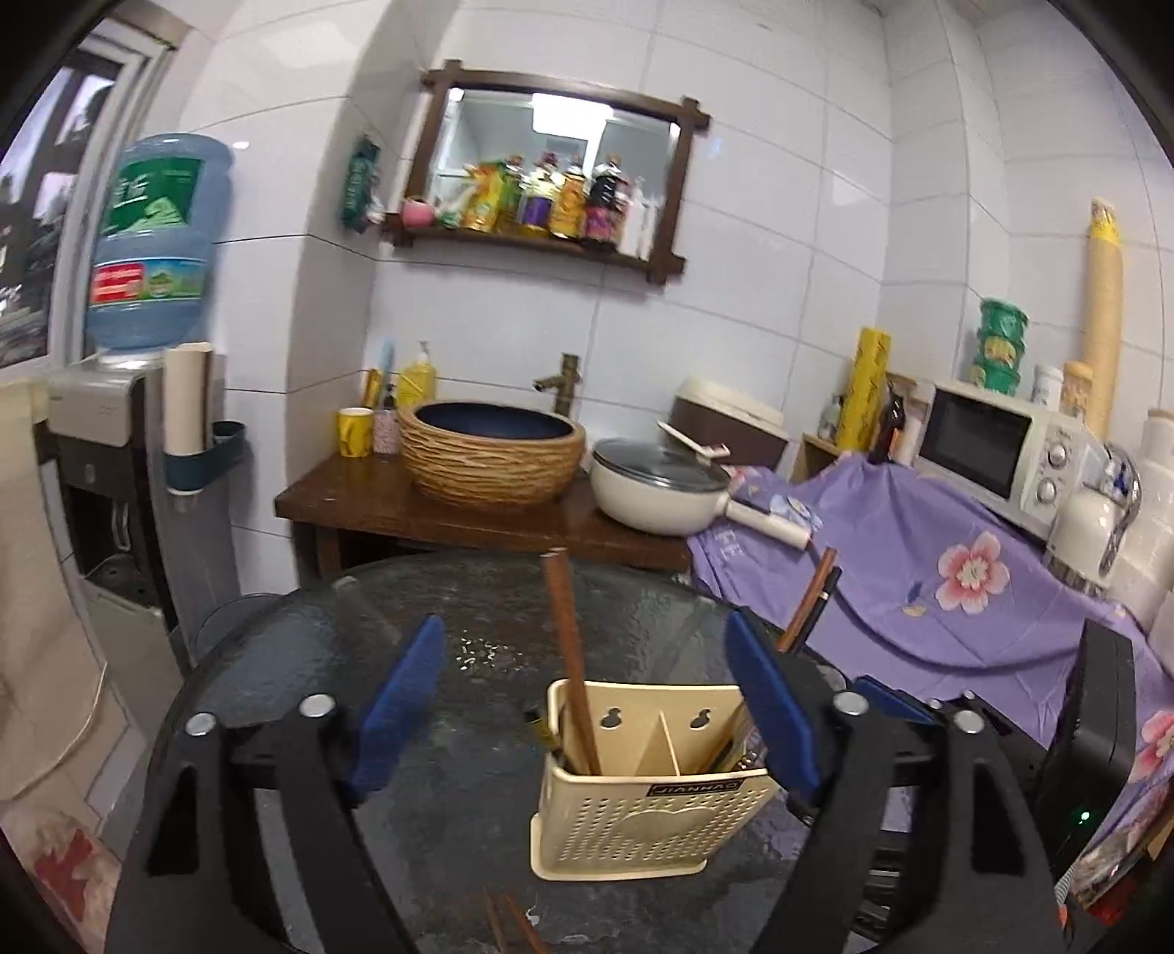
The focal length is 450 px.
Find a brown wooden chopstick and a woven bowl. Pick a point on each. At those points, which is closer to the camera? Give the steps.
Brown wooden chopstick: at (556, 568), depth ≈ 22.6 cm
Woven bowl: at (475, 455), depth ≈ 74.2 cm
Compare the depths: 22.6 < 74.2
Closer: brown wooden chopstick
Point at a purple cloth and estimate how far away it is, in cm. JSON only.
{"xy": [907, 534], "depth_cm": 78.4}
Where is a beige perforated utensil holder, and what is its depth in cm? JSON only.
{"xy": [642, 820], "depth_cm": 19.8}
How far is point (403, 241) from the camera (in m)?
0.938
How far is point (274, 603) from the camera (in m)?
0.443
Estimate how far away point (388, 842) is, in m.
0.232
